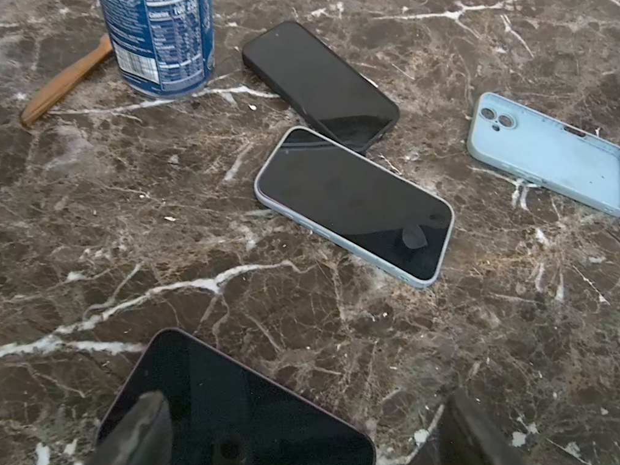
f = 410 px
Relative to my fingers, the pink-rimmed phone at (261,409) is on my left.
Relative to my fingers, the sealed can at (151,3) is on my left.
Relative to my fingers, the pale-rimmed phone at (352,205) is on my right.
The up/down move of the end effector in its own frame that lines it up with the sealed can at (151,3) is 6.5 cm up.
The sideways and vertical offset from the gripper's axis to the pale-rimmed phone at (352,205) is 4.1 cm to the right and 6.7 cm down.
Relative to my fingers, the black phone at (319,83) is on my right.
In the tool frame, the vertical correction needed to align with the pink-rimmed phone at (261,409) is 13.0 cm down.
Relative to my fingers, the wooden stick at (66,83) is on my left.
